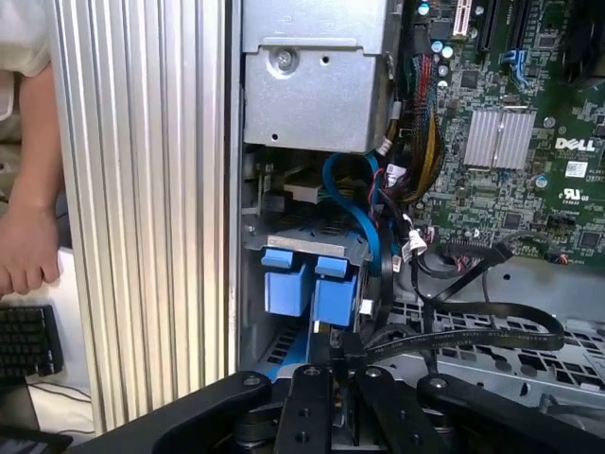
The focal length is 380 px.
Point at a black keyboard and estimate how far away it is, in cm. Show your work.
Pixel: (28, 341)
Opposite edges: (32, 305), (32, 375)
Apparent span = 375 − 305 = 70 px
Physical span ≈ 12.9 cm
Distance = focal length × physical span / apparent span = 380 × 12.9 / 70 = 70.0 cm
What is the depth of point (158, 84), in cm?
37.4
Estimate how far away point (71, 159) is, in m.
0.42
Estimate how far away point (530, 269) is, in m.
0.32
